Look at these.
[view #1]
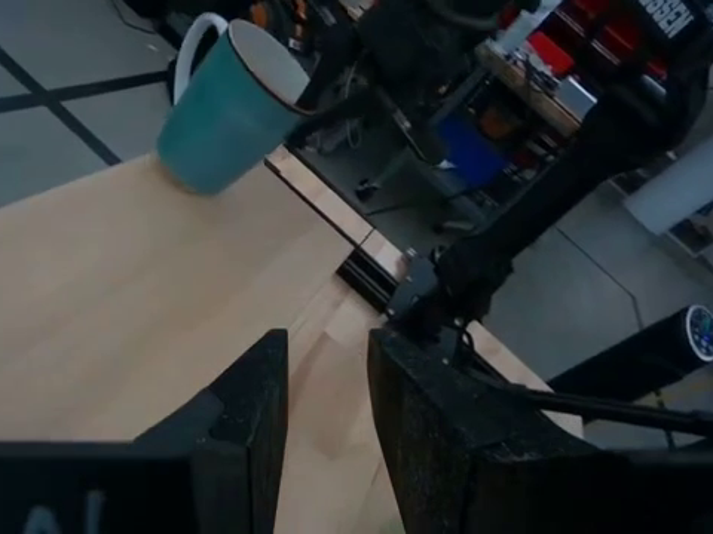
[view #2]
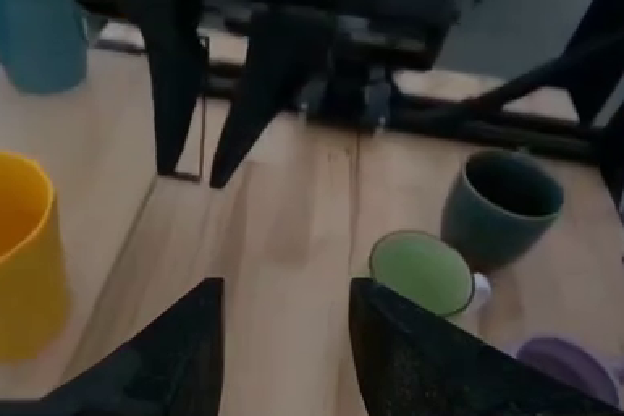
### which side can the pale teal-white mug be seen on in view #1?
left

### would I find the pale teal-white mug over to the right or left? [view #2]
left

